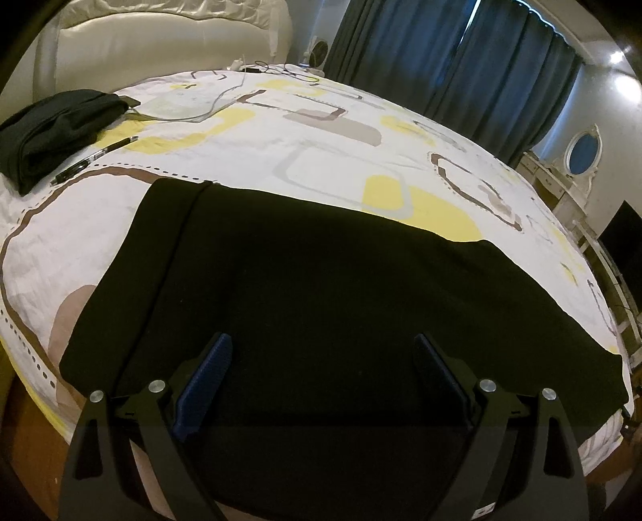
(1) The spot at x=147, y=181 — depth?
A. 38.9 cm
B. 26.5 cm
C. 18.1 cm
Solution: C.
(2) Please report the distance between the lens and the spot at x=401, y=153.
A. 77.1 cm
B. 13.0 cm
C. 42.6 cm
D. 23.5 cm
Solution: C.
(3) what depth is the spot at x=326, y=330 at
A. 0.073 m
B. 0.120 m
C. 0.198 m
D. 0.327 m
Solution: B.
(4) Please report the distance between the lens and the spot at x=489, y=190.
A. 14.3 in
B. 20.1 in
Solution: B.
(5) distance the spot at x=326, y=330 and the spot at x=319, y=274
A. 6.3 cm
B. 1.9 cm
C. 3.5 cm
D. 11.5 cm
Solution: C.
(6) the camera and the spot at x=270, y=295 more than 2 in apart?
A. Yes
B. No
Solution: A.
